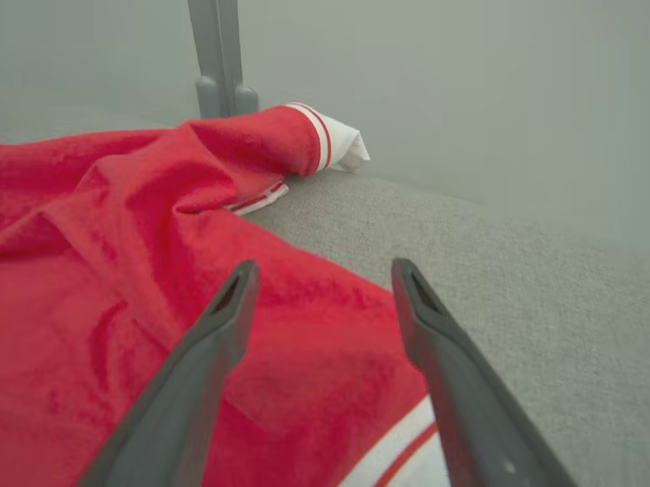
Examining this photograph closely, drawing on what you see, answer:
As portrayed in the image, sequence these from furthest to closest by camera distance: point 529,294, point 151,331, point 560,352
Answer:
point 529,294 → point 560,352 → point 151,331

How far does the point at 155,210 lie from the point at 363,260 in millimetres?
125

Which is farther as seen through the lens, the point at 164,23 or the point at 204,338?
the point at 164,23

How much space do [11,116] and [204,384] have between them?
0.364 m

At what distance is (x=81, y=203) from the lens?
0.171 meters

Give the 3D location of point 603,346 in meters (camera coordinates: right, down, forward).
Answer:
(0.166, 0.062, 0.200)

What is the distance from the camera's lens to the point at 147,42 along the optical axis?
50.6 centimetres

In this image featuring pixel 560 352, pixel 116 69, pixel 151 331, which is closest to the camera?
pixel 151 331

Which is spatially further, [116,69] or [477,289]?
[116,69]

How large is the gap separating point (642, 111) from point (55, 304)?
668 mm

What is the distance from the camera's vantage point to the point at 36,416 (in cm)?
12.9

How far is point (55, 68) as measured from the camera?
22.43 inches

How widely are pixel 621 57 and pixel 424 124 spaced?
0.245 metres

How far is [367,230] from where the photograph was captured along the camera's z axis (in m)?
0.234

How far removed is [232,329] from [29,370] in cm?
12.8

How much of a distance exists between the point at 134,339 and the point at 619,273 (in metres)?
0.317

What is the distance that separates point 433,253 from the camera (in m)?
0.227

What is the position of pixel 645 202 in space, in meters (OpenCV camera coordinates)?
(0.530, -0.068, 0.554)

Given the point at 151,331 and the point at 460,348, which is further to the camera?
the point at 151,331

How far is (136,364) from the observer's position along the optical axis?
14.4cm

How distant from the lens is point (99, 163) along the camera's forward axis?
17.4cm

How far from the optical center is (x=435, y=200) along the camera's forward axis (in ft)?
0.894

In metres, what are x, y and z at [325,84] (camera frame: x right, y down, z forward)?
(0.001, -0.243, 0.505)
